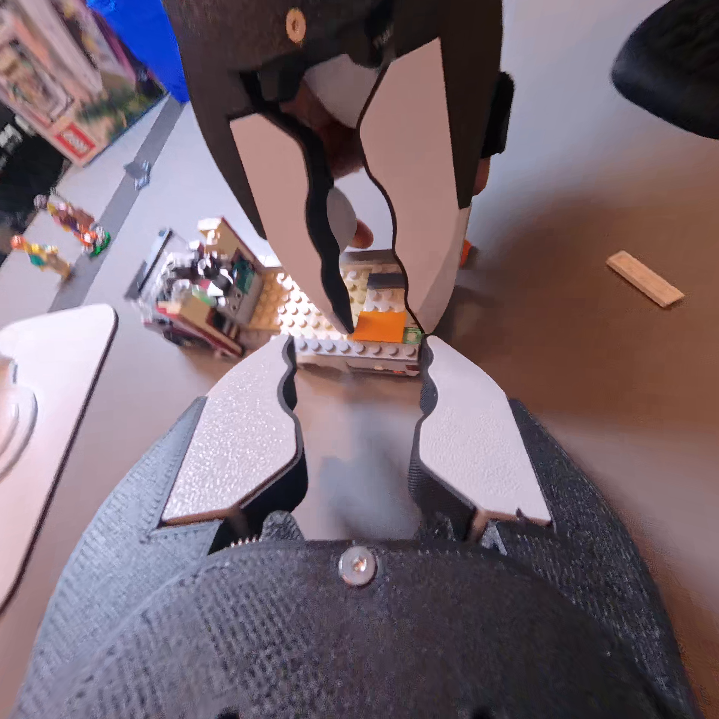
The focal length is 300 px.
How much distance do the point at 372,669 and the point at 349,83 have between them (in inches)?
5.87

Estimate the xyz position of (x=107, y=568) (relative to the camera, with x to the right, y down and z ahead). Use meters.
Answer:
(-0.044, 0.036, 0.052)

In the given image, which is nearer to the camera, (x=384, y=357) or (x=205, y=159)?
(x=384, y=357)

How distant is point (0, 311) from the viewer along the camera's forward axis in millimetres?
325

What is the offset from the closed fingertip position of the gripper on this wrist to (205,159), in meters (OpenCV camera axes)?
(-0.164, -0.204, 0.178)

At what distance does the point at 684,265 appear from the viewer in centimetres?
14.1

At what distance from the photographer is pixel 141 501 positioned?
0.205 feet

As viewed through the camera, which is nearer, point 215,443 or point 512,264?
point 215,443

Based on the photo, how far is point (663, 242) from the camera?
0.15 meters

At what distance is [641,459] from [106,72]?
643 millimetres

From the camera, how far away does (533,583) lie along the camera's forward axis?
0.157 ft

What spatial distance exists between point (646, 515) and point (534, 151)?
208 millimetres

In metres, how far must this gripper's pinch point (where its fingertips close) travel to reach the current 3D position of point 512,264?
0.10

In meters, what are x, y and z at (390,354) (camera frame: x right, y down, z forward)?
(0.015, -0.002, 0.140)

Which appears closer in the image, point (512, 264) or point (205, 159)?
point (512, 264)

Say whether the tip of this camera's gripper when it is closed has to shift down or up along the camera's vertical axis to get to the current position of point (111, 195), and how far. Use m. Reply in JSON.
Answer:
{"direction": "up", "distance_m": 0.184}

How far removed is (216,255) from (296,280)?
0.223 ft

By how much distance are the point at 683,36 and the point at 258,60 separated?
24.7cm

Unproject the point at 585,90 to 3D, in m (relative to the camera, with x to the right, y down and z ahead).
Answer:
(0.150, -0.178, 0.200)

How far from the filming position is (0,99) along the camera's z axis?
34.4 cm

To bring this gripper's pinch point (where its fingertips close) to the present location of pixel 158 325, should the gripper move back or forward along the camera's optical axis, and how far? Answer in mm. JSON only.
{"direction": "forward", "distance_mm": 36}

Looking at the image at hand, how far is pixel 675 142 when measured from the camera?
0.17 meters

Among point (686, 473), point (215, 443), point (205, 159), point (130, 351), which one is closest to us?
point (215, 443)

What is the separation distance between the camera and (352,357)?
0.15 m

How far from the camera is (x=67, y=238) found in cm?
34.8

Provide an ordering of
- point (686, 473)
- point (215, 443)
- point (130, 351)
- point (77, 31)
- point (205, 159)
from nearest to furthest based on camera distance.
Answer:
point (215, 443) < point (686, 473) < point (130, 351) < point (205, 159) < point (77, 31)

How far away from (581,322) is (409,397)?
89 mm
